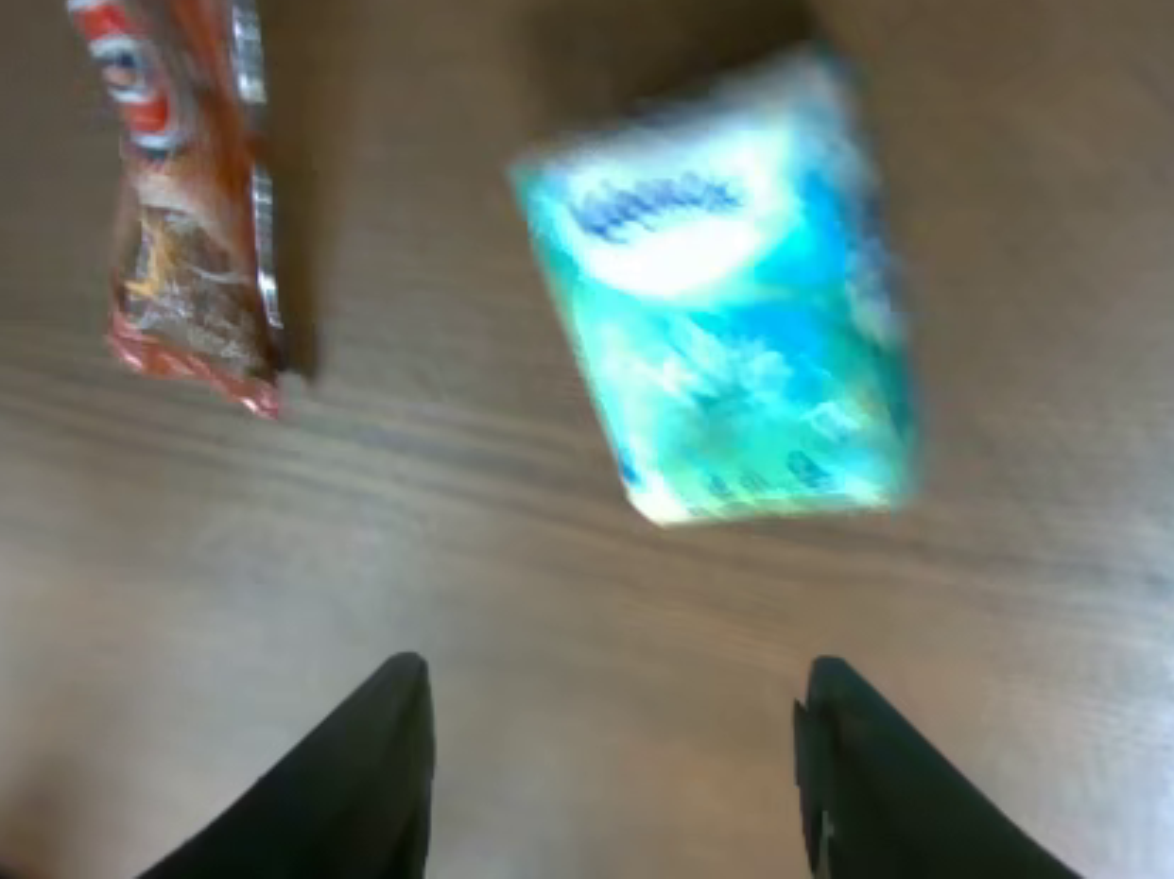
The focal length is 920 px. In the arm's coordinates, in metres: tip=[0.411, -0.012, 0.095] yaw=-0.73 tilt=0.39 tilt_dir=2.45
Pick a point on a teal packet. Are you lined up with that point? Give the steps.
Teal packet: pixel (704, 231)
Where the gripper would land: (779, 398)
Gap right in the picture ≈ -0.015 m
Gap up in the picture ≈ 0.028 m
Picture right, in the arm's axes = (cos(yaw), sin(yaw)) = (cos(-0.73), sin(-0.73)) = (0.745, -0.667)
Picture up, in the arm's axes = (-sin(yaw), cos(yaw)) = (0.667, 0.745)
Move = gap right · picture right + gap up · picture up = -0.015 · (0.745, -0.667) + 0.028 · (0.667, 0.745) = (0.008, 0.031) m
Target = tip + move = (0.411, -0.012) + (0.008, 0.031) = (0.419, 0.019) m
Distance to move = √(0.008² + 0.031²) = 0.032 m
Lined up (within 0.02 m)? 0.032 ≥ 0.02, so no
